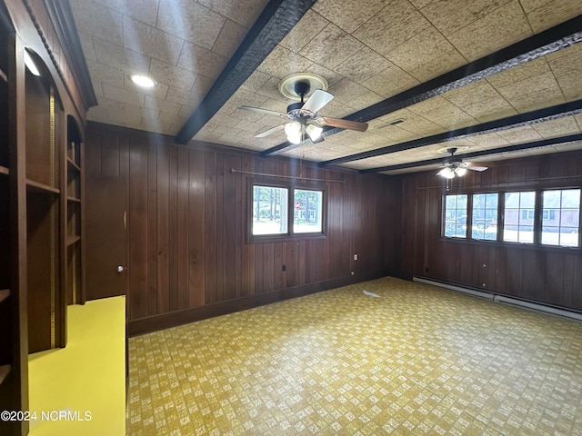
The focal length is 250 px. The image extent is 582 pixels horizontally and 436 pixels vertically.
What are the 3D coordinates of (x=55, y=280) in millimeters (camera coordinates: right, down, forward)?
(-1380, 366, 1456)

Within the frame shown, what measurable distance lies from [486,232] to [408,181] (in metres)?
1.98

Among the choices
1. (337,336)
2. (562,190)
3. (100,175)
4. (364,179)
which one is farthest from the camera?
(364,179)

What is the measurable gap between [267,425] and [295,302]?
2.68 meters

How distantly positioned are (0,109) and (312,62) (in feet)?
5.11

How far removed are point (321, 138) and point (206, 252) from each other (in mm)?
2402

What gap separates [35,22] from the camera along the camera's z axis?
42.0 inches

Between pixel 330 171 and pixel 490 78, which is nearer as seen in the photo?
pixel 490 78

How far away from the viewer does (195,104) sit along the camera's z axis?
240 centimetres

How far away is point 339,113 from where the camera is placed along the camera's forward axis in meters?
2.50

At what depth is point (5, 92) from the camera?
0.83 metres

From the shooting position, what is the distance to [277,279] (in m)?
4.55

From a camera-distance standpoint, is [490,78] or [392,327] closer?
[490,78]

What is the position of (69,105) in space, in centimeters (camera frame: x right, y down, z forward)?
(-153, -77, 171)

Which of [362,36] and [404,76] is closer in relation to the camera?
[362,36]

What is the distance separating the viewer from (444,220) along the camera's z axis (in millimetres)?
5598

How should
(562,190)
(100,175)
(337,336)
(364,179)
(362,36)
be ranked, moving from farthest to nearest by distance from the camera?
(364,179) > (562,190) > (337,336) > (100,175) > (362,36)

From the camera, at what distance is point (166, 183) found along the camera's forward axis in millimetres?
3439

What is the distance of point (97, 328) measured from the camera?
5.91 feet

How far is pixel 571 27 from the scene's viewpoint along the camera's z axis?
1294 millimetres

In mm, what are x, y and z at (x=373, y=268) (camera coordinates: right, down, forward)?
(2060, 1263, 6211)

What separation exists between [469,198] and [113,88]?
240 inches

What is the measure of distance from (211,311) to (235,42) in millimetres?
3507
